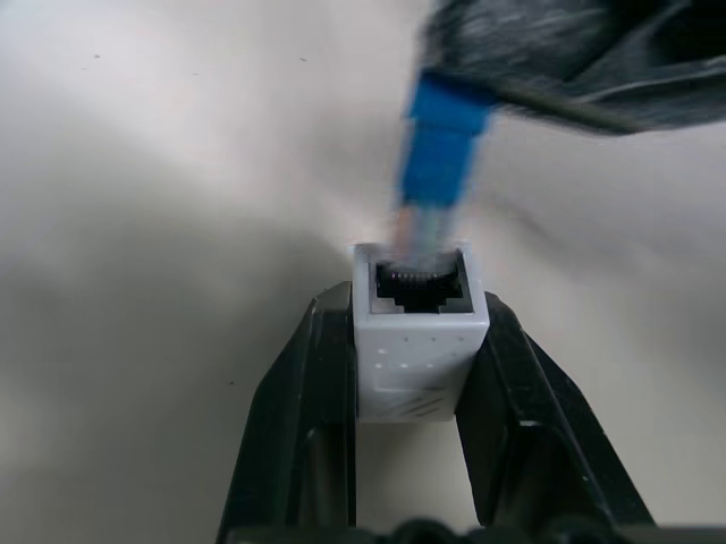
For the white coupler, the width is 21 millimeters.
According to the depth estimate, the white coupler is 71 millimeters from the camera.
